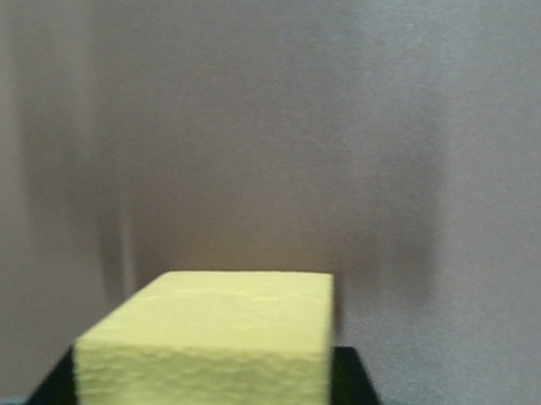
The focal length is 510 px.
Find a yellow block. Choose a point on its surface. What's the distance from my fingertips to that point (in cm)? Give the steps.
Where the fingertips would meet: pixel (214, 381), depth ≈ 16.4 cm
Yellow block: pixel (203, 377), depth ≈ 11.2 cm
Forward = object depth - fingertip depth = 11.2 - 16.4 = -5.2 cm
Right of the fingertips ≈ 0.1 cm
Down from the fingertips ≈ -2.1 cm
Distance = sqrt(forward^2 + right^2 + down^2) = sqrt((-5.2)^2 + 0.1^2 + (-2.1)^2) = 5.6 cm
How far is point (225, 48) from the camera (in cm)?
17.0
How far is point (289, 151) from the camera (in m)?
0.169
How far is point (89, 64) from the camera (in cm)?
18.0
